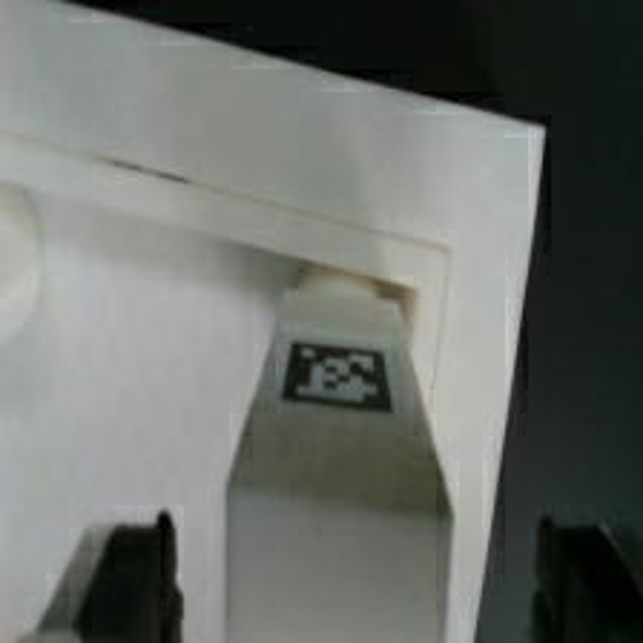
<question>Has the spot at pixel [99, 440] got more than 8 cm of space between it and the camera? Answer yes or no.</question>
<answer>yes</answer>
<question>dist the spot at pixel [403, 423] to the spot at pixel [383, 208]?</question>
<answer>about 4.8 cm</answer>
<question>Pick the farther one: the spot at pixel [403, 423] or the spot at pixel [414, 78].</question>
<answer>the spot at pixel [414, 78]</answer>
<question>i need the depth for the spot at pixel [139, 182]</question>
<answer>about 11.8 cm</answer>
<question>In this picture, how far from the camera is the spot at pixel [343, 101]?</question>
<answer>about 11.4 cm</answer>
